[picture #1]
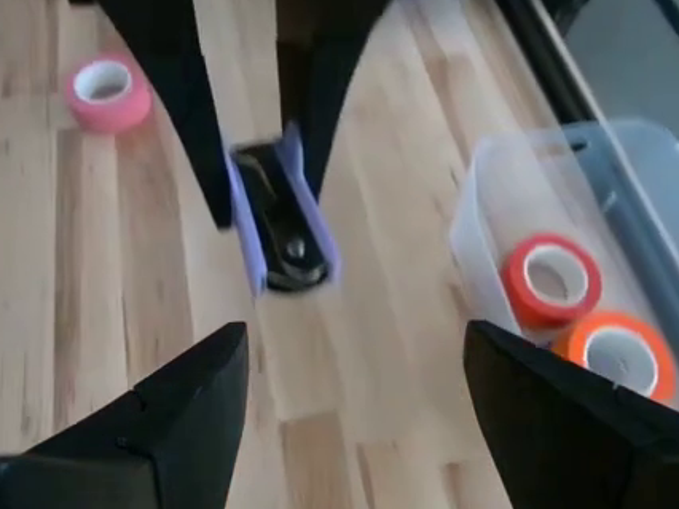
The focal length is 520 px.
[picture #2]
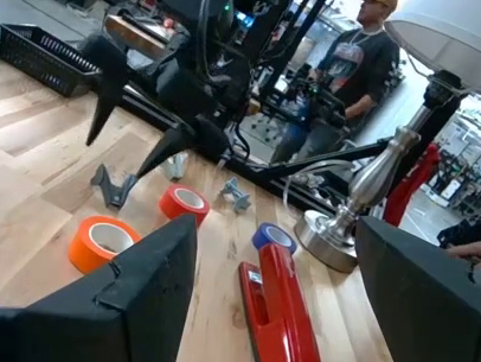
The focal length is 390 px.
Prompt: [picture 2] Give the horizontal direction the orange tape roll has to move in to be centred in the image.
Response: right

